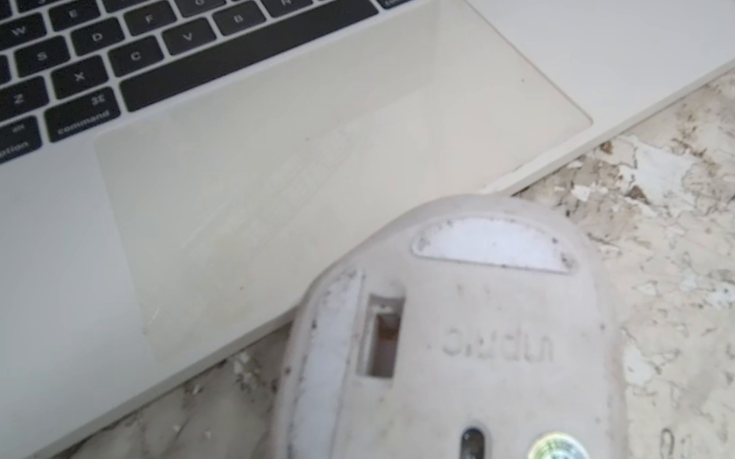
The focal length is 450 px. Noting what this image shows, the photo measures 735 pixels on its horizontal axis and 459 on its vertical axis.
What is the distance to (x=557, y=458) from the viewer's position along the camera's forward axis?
0.062m

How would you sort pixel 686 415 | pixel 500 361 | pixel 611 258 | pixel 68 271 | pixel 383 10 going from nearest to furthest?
pixel 500 361
pixel 686 415
pixel 611 258
pixel 68 271
pixel 383 10

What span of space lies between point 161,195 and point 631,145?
150 millimetres

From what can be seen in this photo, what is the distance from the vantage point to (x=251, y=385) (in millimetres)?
122

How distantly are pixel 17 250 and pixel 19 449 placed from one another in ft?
0.186

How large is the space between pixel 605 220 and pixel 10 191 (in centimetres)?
18.1

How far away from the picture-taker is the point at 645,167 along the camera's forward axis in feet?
0.446

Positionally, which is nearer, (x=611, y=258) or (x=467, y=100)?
(x=611, y=258)

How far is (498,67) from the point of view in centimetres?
16.3

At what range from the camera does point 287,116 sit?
16.5cm

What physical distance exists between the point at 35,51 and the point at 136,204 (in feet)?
0.289

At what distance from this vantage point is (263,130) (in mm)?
164

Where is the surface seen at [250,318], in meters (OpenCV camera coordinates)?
(-0.029, 0.022, 0.127)

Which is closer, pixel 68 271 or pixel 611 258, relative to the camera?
pixel 611 258

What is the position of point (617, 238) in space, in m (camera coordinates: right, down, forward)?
(0.075, 0.002, 0.124)

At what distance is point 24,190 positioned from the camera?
0.165 m

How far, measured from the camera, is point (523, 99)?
0.152 meters

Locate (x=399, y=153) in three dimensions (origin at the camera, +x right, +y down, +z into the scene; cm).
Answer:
(1.2, -2.2, 14.9)

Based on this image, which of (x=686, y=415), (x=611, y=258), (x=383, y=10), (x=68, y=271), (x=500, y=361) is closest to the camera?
(x=500, y=361)

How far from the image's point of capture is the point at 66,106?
0.183m

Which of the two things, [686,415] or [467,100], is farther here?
[467,100]

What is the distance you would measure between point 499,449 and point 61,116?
0.177 metres
